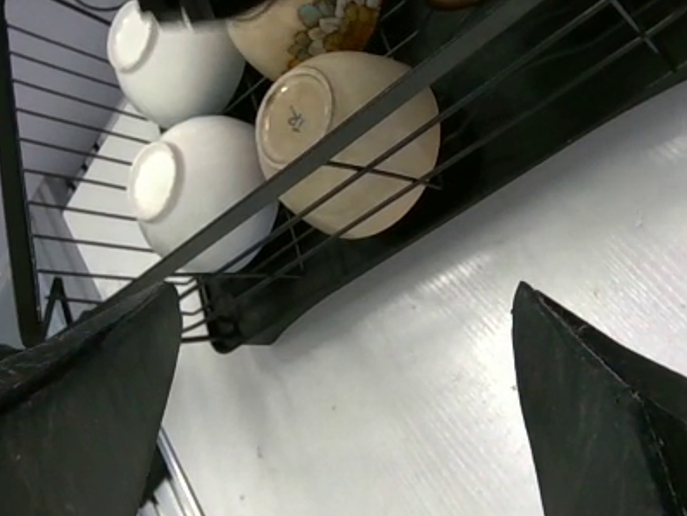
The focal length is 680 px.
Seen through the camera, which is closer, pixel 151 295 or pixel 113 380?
pixel 113 380

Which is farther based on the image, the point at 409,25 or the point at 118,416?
the point at 409,25

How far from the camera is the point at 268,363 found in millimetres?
549

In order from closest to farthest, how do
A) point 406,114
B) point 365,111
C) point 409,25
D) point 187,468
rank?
1. point 365,111
2. point 406,114
3. point 409,25
4. point 187,468

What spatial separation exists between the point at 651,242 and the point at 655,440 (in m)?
0.329

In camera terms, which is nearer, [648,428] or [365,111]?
[648,428]

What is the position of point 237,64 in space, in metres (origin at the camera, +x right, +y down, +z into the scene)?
(-0.080, -0.146, 0.508)

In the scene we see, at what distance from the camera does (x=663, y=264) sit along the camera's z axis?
36.5cm

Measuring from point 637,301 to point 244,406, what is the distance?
0.323 m

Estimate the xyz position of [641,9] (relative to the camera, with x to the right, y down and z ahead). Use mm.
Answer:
(161, -134, 353)

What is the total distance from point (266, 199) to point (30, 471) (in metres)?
0.225

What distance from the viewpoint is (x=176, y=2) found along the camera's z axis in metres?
0.257

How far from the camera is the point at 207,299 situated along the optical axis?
1.751 ft

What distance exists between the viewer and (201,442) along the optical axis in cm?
59.0

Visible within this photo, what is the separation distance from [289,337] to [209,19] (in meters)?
0.314

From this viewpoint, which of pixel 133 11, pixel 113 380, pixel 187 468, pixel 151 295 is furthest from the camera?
pixel 187 468

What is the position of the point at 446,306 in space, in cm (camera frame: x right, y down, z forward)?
(6.8, 3.2, 45.0)

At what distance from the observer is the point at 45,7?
58.9 centimetres

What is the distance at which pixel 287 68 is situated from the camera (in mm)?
446

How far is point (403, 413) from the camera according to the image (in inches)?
18.24

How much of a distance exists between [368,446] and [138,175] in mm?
245

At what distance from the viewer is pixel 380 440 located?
1.552ft

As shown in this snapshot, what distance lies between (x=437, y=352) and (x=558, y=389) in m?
0.344
